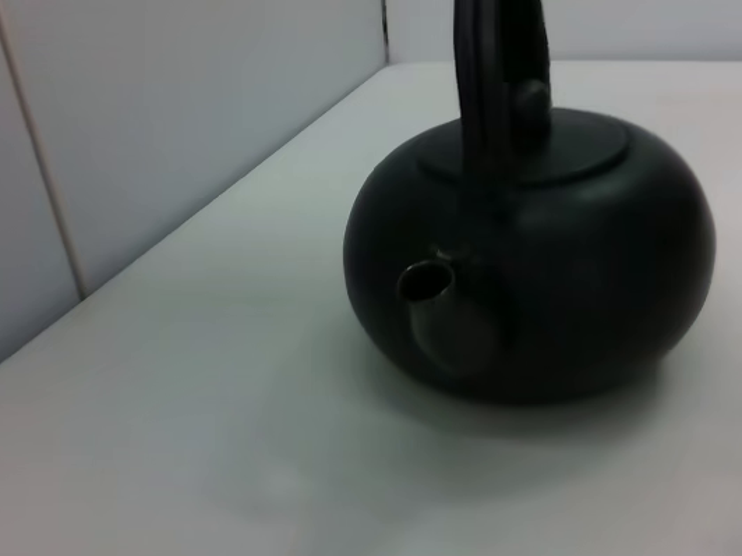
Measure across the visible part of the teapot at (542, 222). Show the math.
Actual size ≈ 12.2 cm
Opposite edges: (396, 149), (703, 302)
Size in pixels = √((703 − 396)² + (302 − 149)²) = 343 px
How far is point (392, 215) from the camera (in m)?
0.300
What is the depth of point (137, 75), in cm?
44.3
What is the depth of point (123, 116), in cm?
44.1
